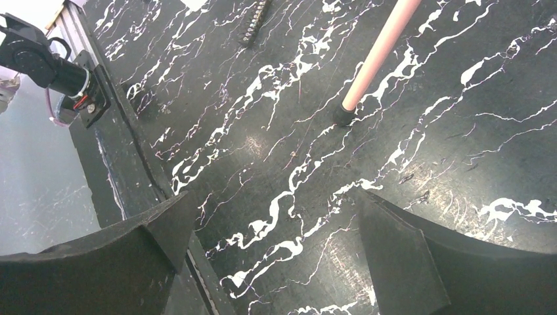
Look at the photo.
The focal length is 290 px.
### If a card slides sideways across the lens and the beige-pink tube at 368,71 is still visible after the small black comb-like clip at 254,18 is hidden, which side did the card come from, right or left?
Left.

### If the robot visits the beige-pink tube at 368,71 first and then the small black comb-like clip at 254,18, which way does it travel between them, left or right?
Left.

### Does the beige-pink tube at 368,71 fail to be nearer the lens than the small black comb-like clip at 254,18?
No.

